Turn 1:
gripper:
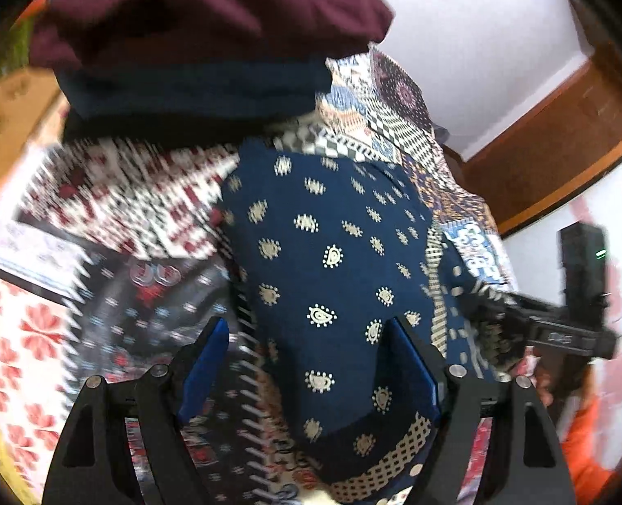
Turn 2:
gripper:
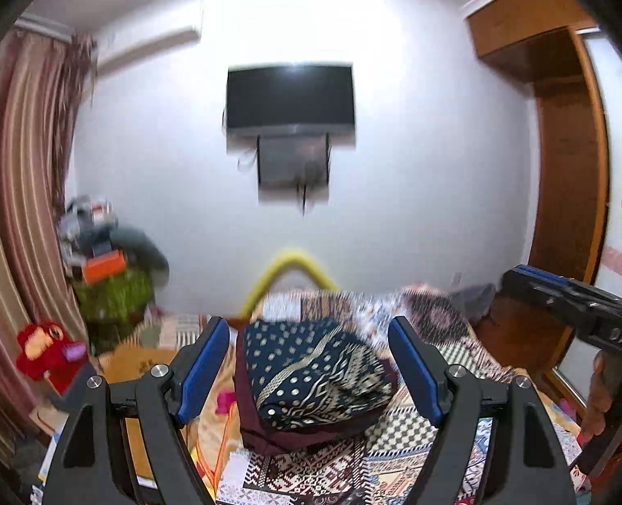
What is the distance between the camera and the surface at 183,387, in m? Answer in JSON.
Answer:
{"answer_m": 0.07}
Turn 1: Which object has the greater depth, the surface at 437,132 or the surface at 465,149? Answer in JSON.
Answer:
{"answer": "surface at 465,149"}
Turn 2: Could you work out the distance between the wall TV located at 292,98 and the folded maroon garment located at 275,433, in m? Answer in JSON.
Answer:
{"answer_m": 1.41}
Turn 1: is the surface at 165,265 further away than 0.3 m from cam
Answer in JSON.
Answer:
{"answer": false}
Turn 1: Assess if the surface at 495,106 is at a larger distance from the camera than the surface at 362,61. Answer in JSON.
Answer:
{"answer": true}
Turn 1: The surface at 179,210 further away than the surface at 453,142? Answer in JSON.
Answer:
{"answer": false}
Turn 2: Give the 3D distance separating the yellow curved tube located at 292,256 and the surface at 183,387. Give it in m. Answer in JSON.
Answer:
{"answer_m": 1.46}
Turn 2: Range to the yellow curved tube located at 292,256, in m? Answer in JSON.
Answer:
{"answer_m": 1.53}
